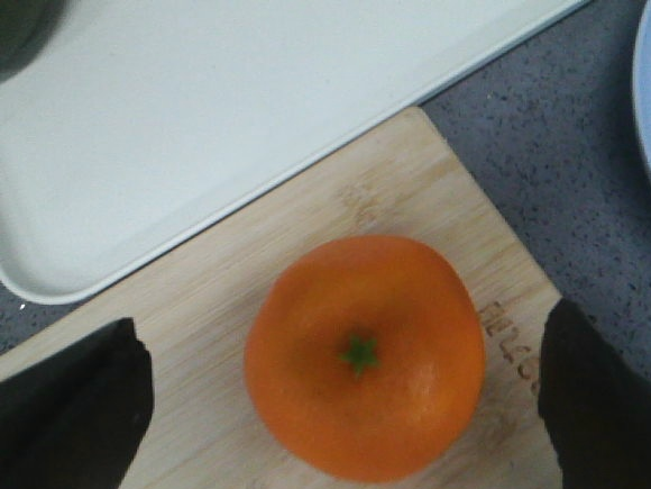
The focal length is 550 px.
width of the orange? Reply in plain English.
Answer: 7.0 centimeters or so.
